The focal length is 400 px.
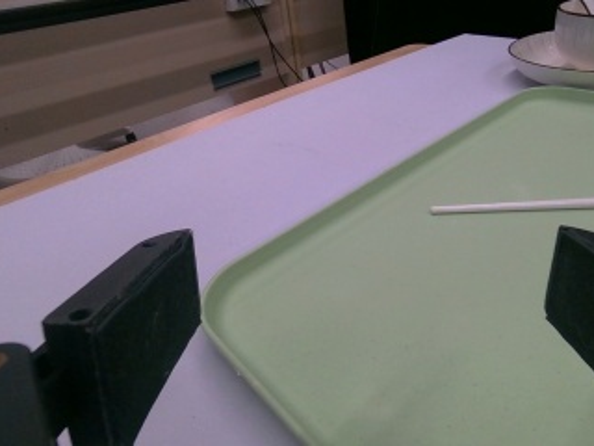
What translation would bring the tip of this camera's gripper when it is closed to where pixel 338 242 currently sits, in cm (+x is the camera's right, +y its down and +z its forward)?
(0.6, 0.4, 12.3)

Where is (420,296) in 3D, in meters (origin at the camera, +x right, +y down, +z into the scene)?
(0.060, 0.036, 0.192)

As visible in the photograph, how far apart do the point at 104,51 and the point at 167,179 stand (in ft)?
3.48

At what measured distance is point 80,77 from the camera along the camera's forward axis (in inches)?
46.79

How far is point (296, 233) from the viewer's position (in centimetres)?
23.8

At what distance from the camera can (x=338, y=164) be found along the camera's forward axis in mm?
319

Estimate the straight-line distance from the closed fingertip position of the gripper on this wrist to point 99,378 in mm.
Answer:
71

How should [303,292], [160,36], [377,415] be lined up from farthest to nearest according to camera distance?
[160,36] → [303,292] → [377,415]

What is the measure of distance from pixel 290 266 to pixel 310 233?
0.03 m

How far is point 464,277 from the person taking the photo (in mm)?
196

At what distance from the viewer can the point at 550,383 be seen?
0.14 metres

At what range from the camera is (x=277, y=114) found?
1.426 feet

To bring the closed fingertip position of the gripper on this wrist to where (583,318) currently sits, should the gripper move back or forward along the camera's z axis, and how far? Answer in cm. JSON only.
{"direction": "back", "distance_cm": 3.2}

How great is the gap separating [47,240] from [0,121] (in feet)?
3.54

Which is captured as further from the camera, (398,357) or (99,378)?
(398,357)

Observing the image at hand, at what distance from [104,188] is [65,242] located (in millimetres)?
72

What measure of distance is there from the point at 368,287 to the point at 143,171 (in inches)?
9.57

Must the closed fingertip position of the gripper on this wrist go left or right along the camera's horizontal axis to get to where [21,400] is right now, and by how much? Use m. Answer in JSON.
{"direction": "left", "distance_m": 0.053}

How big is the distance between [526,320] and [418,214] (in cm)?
9.4

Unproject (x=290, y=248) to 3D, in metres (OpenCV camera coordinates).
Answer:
(-0.003, 0.014, 0.234)

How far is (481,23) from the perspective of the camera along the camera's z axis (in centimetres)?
97.7

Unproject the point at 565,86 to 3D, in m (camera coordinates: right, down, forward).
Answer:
(0.251, -0.128, 0.355)

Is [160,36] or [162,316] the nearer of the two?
[162,316]

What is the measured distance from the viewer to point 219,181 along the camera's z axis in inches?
12.79

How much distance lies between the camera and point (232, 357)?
0.17 metres

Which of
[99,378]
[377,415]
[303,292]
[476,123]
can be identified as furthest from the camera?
[476,123]

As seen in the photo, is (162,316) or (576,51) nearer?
(162,316)
